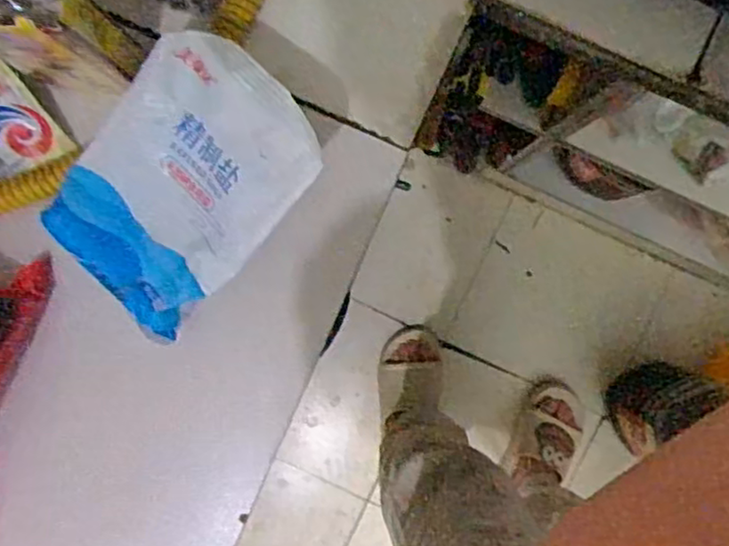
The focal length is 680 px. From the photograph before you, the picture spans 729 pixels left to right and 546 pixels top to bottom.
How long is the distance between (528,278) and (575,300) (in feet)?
0.29

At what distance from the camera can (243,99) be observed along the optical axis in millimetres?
361

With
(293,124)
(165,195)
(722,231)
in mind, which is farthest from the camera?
(722,231)

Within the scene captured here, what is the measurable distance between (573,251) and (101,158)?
912 millimetres

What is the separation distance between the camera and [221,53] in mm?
360

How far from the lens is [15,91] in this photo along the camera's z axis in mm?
402

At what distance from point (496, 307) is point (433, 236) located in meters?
0.16

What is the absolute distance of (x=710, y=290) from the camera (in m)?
1.15

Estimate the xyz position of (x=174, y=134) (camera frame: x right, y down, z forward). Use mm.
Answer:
(-106, -77, 381)

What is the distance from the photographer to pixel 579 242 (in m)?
1.15

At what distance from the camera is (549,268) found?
1154mm

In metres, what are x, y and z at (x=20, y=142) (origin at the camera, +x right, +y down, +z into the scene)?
(-0.206, -0.078, 0.411)

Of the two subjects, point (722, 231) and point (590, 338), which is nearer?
point (722, 231)

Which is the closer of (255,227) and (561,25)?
(255,227)

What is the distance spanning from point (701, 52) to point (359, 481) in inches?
36.98

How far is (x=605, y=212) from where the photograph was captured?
3.703 feet

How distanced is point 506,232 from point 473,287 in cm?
10.7

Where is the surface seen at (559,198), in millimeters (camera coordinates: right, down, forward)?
(324, -123, 1135)

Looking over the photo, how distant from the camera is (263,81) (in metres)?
0.36

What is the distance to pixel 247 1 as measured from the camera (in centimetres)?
40.3

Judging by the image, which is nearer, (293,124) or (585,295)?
(293,124)

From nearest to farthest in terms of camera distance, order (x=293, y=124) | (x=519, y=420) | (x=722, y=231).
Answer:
1. (x=293, y=124)
2. (x=722, y=231)
3. (x=519, y=420)

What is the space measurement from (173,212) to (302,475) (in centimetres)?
85.7
